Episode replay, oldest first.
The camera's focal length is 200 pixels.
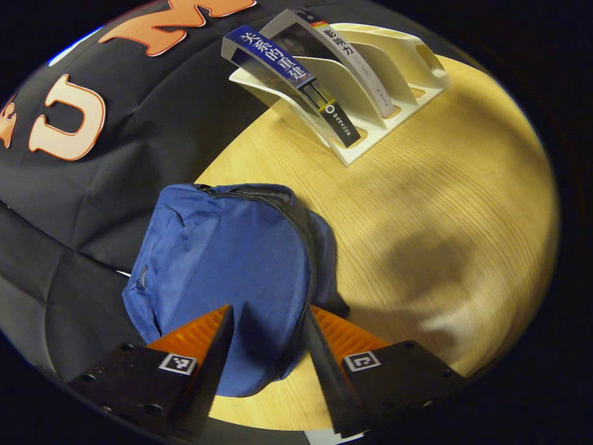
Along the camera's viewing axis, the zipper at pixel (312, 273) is 143 mm out.
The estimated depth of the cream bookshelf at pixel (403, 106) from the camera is 216 mm.
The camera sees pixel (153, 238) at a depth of 311 mm.
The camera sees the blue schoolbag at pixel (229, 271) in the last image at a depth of 179 mm.
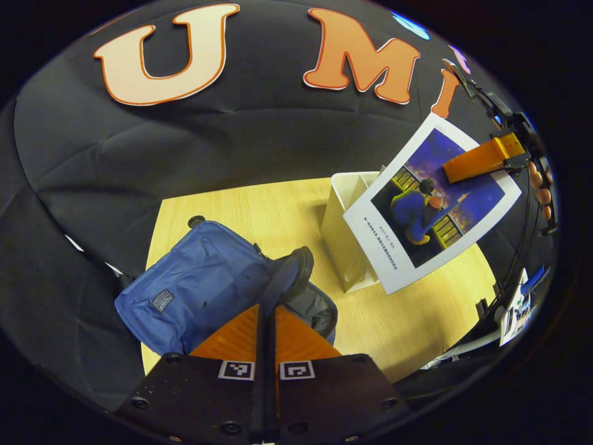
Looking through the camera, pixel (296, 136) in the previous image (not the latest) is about 362 mm away.
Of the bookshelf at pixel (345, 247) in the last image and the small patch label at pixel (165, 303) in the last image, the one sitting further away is the bookshelf.
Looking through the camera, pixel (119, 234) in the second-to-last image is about 525 mm away.
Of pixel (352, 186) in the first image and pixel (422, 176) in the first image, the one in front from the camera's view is pixel (422, 176) in the first image.
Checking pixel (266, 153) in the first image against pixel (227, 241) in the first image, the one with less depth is pixel (227, 241) in the first image.
